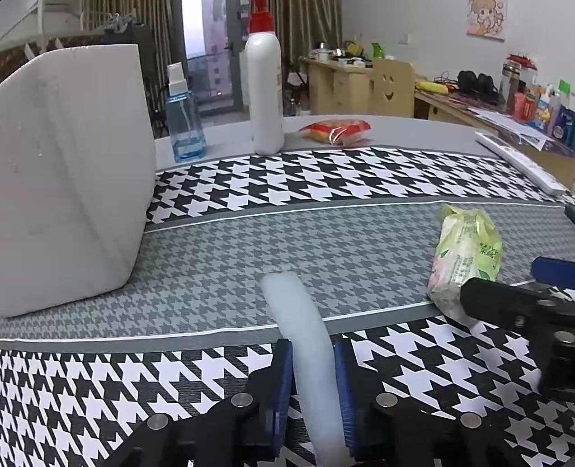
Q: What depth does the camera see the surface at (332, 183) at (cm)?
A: 25.5 cm
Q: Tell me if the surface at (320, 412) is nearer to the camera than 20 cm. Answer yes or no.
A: yes
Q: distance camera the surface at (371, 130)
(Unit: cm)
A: 38.4 cm
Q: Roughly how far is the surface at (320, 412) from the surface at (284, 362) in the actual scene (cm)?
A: 2.8 cm
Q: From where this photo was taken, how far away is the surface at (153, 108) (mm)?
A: 3077 mm
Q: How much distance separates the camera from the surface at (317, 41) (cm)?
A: 295.3 cm
